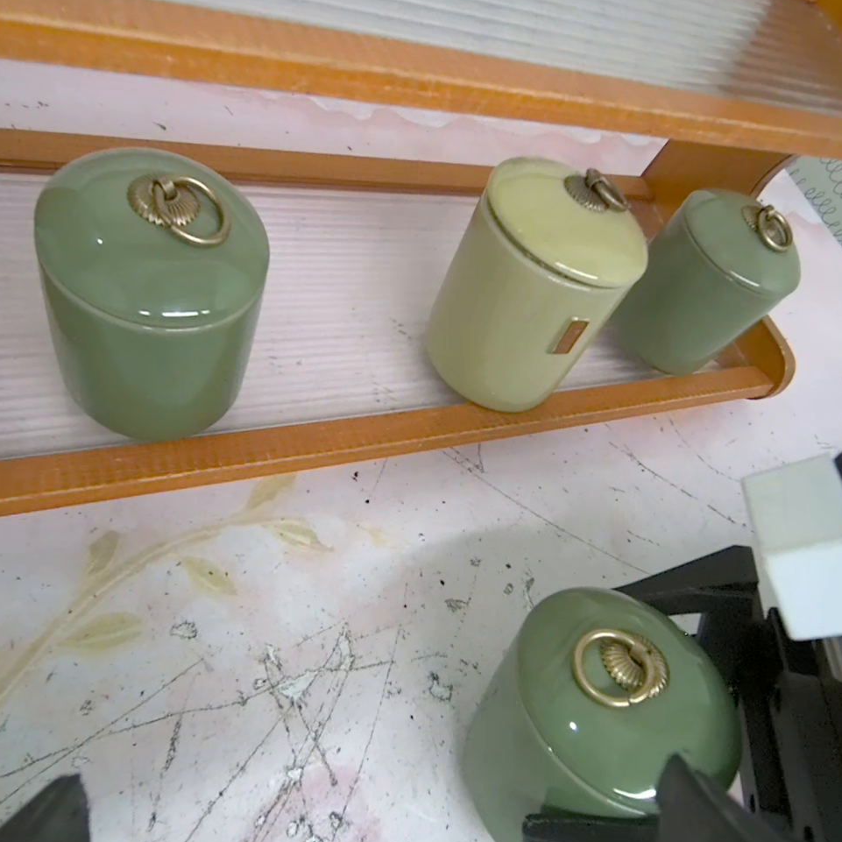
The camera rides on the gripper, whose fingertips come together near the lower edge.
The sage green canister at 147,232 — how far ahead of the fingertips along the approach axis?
5.2 in
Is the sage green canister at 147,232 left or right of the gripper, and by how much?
2.8 in to the left
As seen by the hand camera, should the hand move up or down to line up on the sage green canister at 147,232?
Up
